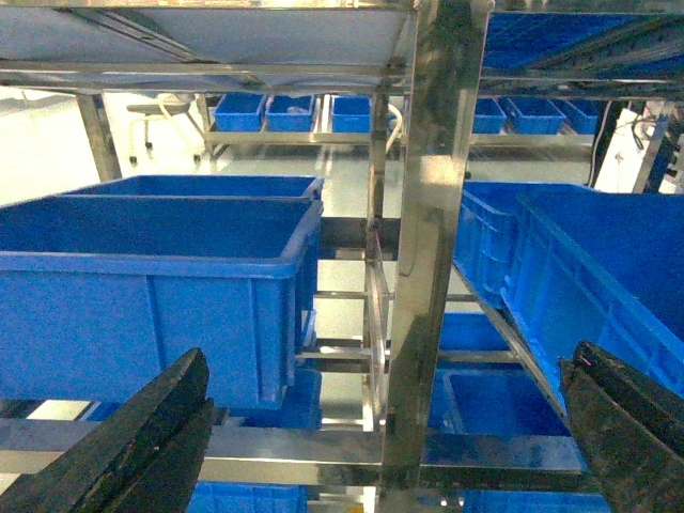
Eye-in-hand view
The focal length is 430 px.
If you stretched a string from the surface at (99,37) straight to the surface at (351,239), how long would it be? Approx. 79.2 cm
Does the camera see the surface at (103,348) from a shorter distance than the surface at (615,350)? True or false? False
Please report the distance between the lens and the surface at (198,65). Approx. 45.7 cm
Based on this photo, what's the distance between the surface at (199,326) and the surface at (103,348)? Approx. 10.8 cm
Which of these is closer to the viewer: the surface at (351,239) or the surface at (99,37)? The surface at (99,37)
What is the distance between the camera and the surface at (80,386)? Approx. 45.6 cm
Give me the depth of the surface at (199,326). Approx. 42.2 cm
